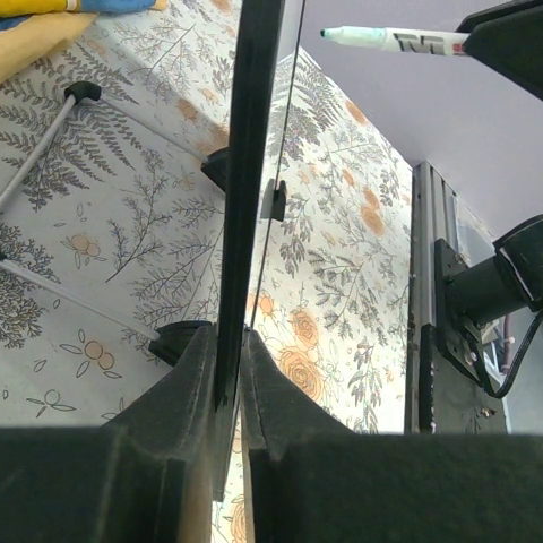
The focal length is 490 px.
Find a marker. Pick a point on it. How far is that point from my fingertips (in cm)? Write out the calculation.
Where the fingertips would meet: at (230, 337), depth ~ 14.9 cm
Marker: at (399, 40), depth ~ 23.1 cm
Forward = object depth - fingertip depth = 23.1 - 14.9 = 8.2 cm
Right of the fingertips ~ 8.0 cm
Down from the fingertips ~ -13.2 cm
Distance = sqrt(forward**2 + right**2 + down**2) = sqrt(8.2**2 + 8.0**2 + (-13.2)**2) = 17.5 cm
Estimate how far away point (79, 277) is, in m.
0.25
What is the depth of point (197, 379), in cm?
9.9
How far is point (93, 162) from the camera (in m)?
0.30
